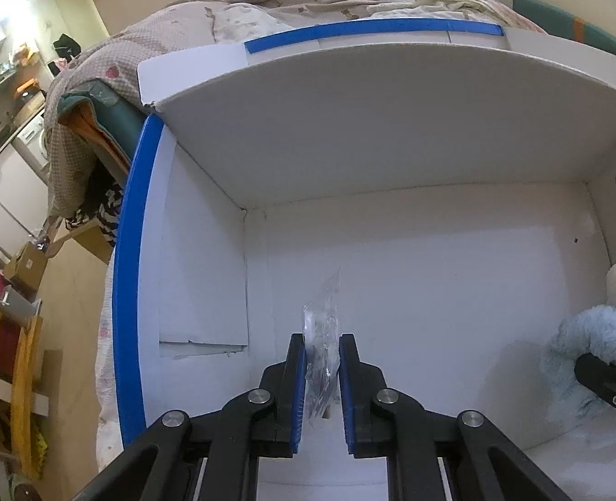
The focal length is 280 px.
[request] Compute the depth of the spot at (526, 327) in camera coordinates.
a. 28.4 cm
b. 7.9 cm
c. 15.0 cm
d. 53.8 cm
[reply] c.
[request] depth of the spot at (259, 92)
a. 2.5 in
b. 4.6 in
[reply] b.
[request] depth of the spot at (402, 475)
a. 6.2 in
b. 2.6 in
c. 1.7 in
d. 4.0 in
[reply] c.
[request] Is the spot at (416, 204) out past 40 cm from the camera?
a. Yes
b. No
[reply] b.
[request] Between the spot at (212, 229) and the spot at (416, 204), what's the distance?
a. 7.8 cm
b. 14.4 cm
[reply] b.
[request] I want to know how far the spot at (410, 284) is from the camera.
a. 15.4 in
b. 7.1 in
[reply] b.
